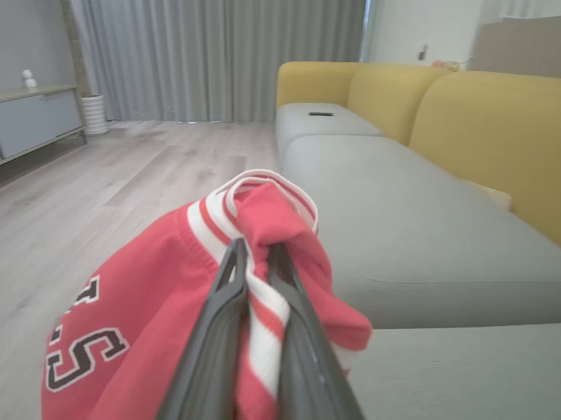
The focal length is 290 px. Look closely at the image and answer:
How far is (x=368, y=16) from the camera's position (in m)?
3.18

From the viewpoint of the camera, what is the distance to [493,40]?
4.708ft

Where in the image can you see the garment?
[144,304]

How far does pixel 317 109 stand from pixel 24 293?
6.530 ft

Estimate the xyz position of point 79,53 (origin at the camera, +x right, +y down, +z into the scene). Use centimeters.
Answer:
(-193.4, -151.6, 258.3)

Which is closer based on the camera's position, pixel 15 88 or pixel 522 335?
pixel 522 335

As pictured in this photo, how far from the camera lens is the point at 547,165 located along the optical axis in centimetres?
79.8

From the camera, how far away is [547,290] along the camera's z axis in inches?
23.21

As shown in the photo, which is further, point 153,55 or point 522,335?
point 153,55

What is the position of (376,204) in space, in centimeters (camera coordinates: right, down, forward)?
(25.5, -1.4, 78.7)

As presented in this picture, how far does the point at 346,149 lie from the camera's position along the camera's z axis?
1.23m

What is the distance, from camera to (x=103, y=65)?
3238 mm

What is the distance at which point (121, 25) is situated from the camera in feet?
10.12

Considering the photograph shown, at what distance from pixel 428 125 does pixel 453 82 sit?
0.20 metres

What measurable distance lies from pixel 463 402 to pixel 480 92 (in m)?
1.14

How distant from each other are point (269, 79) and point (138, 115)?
170.4cm

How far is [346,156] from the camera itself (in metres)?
1.14

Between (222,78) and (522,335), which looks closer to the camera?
(522,335)
